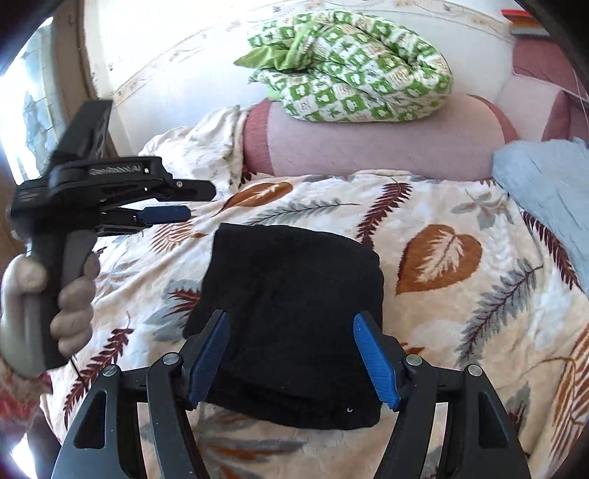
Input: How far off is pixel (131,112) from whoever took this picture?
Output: 30.6 inches
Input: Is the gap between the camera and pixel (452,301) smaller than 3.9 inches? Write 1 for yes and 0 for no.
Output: 0
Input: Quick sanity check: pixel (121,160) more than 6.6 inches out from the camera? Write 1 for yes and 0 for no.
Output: 0
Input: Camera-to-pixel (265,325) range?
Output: 6.5 inches
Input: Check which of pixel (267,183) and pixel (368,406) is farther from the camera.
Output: pixel (267,183)
